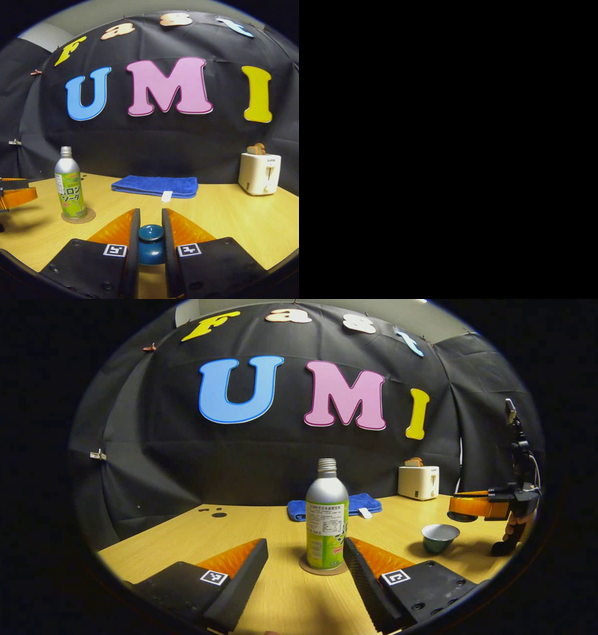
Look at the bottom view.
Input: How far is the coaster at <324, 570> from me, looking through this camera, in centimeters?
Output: 20 cm, roughly.
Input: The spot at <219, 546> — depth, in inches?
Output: Around 11 in.
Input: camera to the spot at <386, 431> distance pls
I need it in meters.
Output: Close to 0.61 m.
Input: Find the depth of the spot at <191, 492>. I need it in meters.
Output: The camera is 0.53 m from the spot at <191, 492>.
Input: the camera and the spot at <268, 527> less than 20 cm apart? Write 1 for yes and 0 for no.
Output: 0
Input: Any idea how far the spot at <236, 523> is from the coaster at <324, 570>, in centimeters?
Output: Somewhere around 32 cm.
